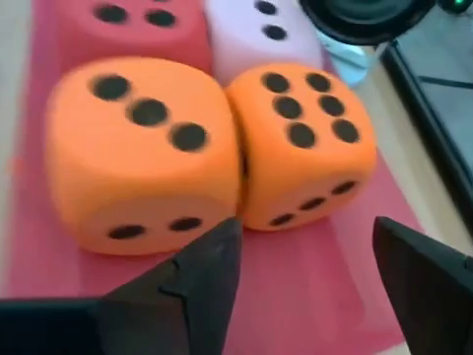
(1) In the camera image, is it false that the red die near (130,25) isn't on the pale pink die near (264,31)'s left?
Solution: Yes.
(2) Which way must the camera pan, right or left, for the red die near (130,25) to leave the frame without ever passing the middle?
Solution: Right.
